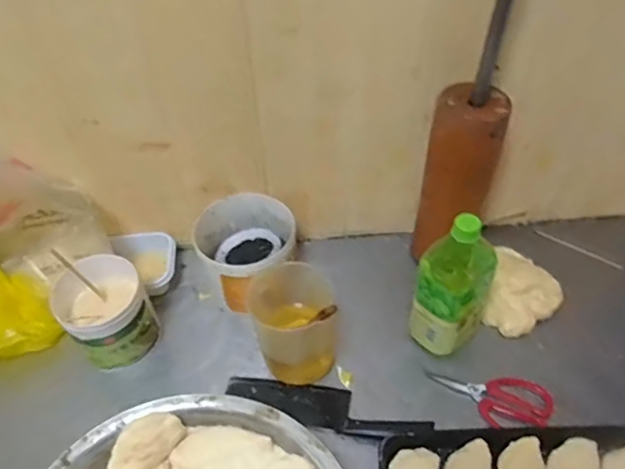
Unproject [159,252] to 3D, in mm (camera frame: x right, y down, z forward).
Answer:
(-245, 31, 911)

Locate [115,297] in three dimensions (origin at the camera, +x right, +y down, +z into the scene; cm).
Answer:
(-28.4, 9.3, 80.9)

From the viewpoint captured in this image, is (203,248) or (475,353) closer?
(475,353)

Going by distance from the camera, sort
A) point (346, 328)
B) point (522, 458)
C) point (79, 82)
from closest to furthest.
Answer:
point (522, 458)
point (79, 82)
point (346, 328)

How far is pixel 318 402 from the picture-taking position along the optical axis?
2.454 feet

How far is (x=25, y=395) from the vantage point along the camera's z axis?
31.12 inches

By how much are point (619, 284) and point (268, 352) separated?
557mm

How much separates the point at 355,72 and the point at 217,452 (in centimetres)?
49.9

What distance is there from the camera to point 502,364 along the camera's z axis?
78.9cm

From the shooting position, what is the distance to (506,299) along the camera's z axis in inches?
32.44

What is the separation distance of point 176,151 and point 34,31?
8.68 inches

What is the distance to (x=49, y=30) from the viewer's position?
695mm

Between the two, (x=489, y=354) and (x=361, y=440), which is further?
(x=489, y=354)

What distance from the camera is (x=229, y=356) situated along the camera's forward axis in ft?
2.678

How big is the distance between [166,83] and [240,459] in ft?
1.550

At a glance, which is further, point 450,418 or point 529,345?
point 529,345

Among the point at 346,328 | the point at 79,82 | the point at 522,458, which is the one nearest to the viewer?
the point at 522,458

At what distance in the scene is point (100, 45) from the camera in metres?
0.706

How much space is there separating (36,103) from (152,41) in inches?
7.14

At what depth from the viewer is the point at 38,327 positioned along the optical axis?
81.5 cm

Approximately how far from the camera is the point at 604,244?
0.932 meters

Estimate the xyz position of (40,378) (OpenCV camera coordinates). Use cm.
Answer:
(-39.7, 21.2, 80.2)

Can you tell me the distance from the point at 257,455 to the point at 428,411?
9.76 inches
